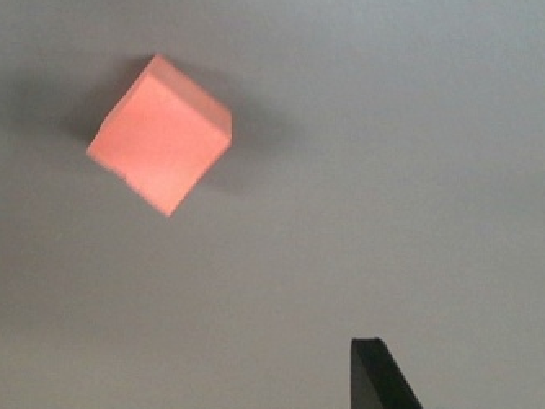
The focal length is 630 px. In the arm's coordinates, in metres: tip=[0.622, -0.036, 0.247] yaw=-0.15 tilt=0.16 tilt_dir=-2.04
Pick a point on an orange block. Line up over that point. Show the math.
Orange block: at (165, 132)
Going straight down, the gripper lands at: (202, 134)
Error right in the image: about -0.021 m
Error up in the image: about 0.001 m
Image right, in the arm's axes = (cos(yaw), sin(yaw)) = (cos(-0.15), sin(-0.15)) = (0.989, -0.149)
Image up, in the arm's axes = (-sin(yaw), cos(yaw)) = (0.149, 0.989)
Move = error right * image right + error up * image up = -0.021 * (0.989, -0.149) + 0.001 * (0.149, 0.989) = (-0.021, 0.004) m
Goal = tip + move = (0.622, -0.036) + (-0.021, 0.004) = (0.601, -0.032) m
Distance to move = sqrt((-0.021)^2 + 0.004^2) = 0.021 m
Already lined up (within 0.02 m)? 0.021 >= 0.02, so no
